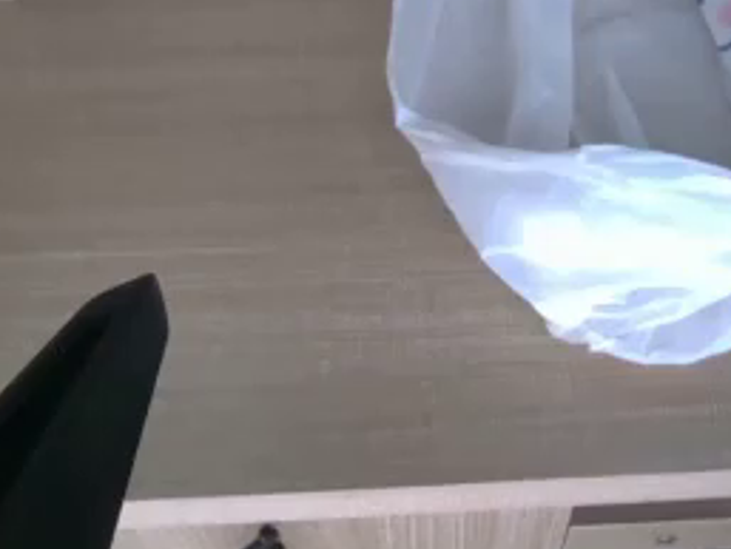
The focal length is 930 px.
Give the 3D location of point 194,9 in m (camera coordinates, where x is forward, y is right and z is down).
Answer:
(0.576, -0.099, -0.153)

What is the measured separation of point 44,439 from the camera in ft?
0.31

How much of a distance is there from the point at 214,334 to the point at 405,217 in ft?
0.36

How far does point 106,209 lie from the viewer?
485mm

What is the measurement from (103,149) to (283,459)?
0.21 metres

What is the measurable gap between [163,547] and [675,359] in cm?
25.7

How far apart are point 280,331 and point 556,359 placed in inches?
4.91

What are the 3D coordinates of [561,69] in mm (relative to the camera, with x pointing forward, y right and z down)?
(502, 104, -106)

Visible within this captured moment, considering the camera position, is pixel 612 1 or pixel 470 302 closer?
pixel 470 302

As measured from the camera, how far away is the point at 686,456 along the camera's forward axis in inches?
15.07

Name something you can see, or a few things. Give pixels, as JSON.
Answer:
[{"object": "white plastic shopping bag", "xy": [630, 126]}]

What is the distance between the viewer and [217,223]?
474 millimetres

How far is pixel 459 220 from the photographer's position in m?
0.43

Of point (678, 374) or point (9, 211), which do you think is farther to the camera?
point (9, 211)

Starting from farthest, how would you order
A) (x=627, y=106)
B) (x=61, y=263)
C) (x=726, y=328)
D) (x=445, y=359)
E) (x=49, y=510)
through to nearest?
(x=627, y=106)
(x=61, y=263)
(x=445, y=359)
(x=726, y=328)
(x=49, y=510)

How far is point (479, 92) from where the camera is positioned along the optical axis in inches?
19.12

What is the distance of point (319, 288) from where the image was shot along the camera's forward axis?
44.7 centimetres

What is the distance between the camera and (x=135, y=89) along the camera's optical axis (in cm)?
53.6
